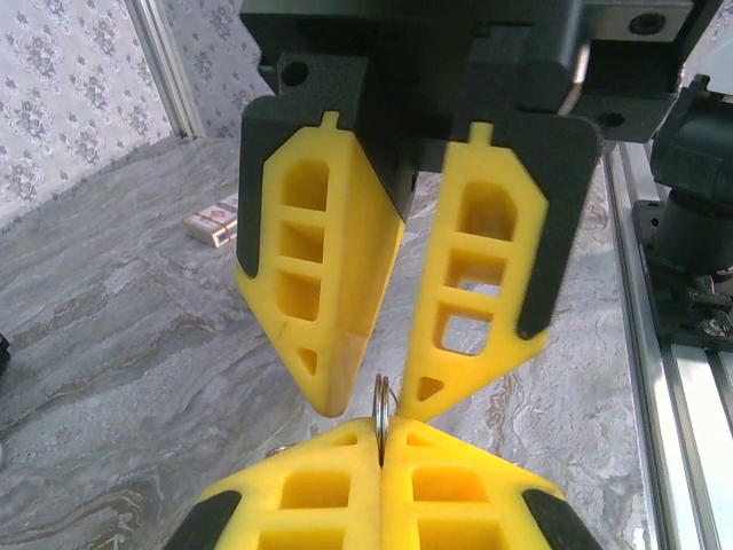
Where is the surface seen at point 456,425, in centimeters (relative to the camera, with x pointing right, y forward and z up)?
(5.5, 29.3, -9.8)

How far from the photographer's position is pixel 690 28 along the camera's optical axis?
0.282ft

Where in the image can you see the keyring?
(384, 403)

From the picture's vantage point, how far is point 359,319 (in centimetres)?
11.2

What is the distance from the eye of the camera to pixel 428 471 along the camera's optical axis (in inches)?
2.81

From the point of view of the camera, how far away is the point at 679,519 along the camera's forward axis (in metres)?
0.237

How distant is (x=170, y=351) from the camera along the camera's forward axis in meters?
0.371

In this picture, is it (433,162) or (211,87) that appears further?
(211,87)

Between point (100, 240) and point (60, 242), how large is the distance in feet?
0.174

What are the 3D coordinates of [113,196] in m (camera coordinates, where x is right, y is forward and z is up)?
(-0.356, 0.615, 0.109)

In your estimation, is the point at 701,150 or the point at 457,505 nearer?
the point at 457,505

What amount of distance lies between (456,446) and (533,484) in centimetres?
1.5

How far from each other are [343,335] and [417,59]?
0.203ft

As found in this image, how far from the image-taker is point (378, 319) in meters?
0.378

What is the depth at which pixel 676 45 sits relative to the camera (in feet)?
0.303

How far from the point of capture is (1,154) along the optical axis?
57.5 centimetres

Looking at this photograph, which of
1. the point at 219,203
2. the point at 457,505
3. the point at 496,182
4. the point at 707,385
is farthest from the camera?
the point at 219,203

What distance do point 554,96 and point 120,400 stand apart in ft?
1.184
